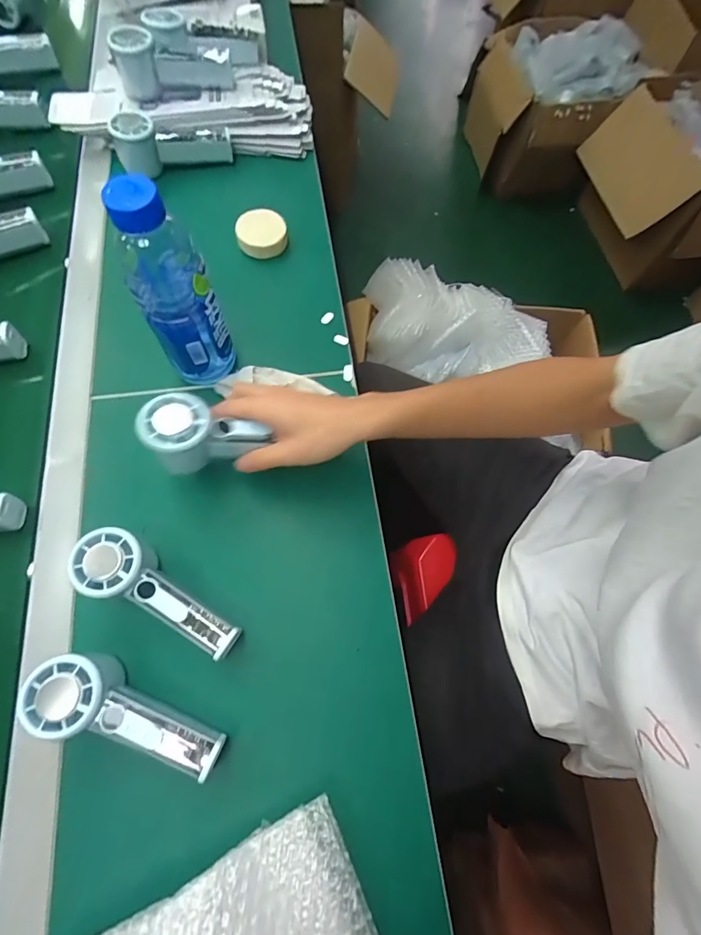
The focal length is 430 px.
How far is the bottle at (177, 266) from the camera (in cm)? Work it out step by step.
Opposite edges: (116, 175), (219, 381)
Physical span ~ 21.9 cm
Span in pixels = sqrt((219 - 116)**2 + (381 - 175)**2) = 230 px
Distance = focal length * physical span / span in pixels = 430 * 21.9 / 230 = 40.9 cm
